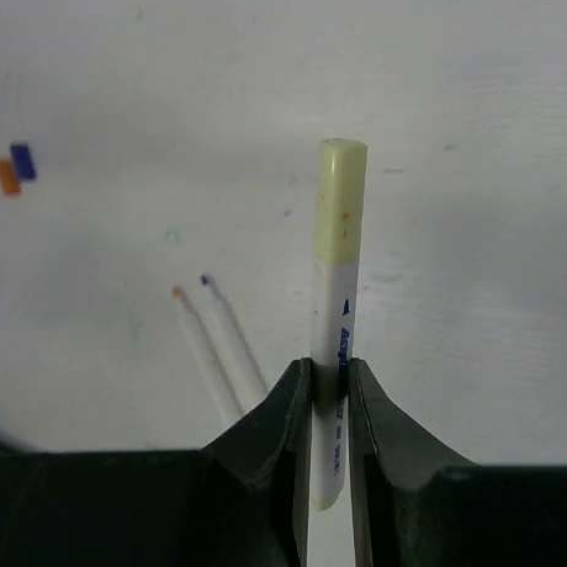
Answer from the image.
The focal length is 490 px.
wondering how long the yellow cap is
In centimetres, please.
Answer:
about 3 cm
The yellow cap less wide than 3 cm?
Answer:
yep
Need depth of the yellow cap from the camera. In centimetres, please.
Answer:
about 11 cm
